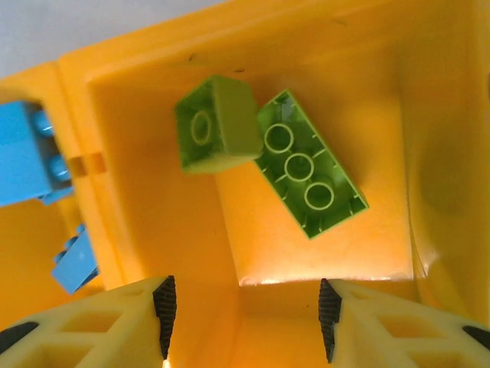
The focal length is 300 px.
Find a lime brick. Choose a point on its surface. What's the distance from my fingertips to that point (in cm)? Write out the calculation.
Where the fingertips would meet: pixel (247, 291), depth ≈ 9.4 cm
Lime brick: pixel (217, 123), depth ≈ 10.8 cm
Ahead = object depth - fingertip depth = 10.8 - 9.4 = 1.4 cm
Right of the fingertips ≈ -1.1 cm
Down from the fingertips ≈ -5.6 cm
Distance = sqrt(ahead^2 + right^2 + down^2) = sqrt(1.4^2 + (-1.1)^2 + (-5.6)^2) = 5.9 cm
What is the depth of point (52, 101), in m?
0.10
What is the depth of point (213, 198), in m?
0.16
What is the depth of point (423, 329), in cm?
6.5
